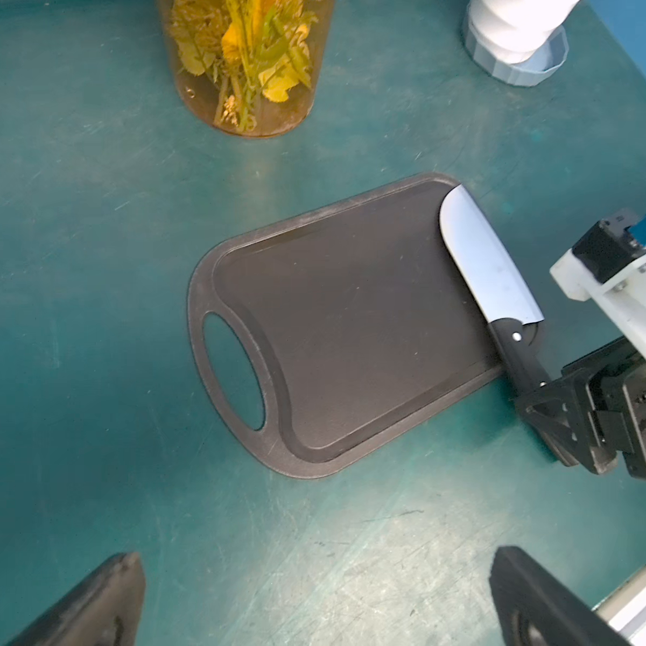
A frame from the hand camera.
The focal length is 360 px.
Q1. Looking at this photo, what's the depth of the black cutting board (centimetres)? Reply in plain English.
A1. 31.7 centimetres.

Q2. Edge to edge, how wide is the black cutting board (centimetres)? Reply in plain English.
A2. Close to 24.9 centimetres.

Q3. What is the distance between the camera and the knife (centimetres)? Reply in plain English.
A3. Looks like 34.0 centimetres.

